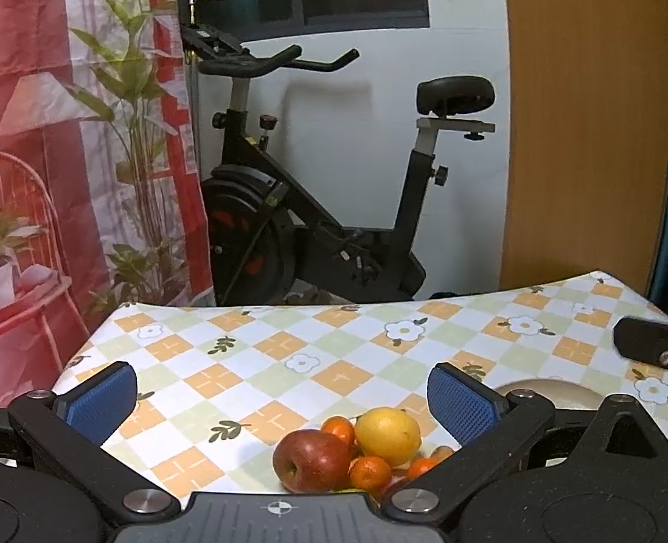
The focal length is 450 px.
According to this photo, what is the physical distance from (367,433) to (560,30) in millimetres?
687

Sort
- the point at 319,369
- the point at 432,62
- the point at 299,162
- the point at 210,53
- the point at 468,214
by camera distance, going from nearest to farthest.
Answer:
the point at 319,369, the point at 210,53, the point at 432,62, the point at 468,214, the point at 299,162

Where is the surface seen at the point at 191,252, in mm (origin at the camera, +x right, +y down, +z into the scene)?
(-417, -56, 1298)

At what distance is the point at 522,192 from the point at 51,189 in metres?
0.954

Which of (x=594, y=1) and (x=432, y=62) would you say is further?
(x=432, y=62)

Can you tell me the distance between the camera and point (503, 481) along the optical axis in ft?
0.215

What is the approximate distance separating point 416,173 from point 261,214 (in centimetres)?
47.9

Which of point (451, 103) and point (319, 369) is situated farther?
point (451, 103)

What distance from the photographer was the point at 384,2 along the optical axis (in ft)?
4.356

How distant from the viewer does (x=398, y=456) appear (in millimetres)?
382

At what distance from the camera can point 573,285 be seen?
719mm

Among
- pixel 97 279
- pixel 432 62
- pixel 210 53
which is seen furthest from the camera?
pixel 432 62

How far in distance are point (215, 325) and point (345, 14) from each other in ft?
4.125

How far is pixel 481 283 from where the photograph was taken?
1.495 meters

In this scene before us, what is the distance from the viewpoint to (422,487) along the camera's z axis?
67 mm

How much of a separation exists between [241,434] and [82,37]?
928mm

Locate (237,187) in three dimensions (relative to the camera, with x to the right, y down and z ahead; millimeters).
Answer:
(-290, -256, 1346)

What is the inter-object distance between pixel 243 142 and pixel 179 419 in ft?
3.321

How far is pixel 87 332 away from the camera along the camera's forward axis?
985mm

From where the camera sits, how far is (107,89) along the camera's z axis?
0.927 meters

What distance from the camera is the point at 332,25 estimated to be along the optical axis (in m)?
1.397

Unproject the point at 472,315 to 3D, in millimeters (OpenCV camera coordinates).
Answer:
(207, 65, 656)
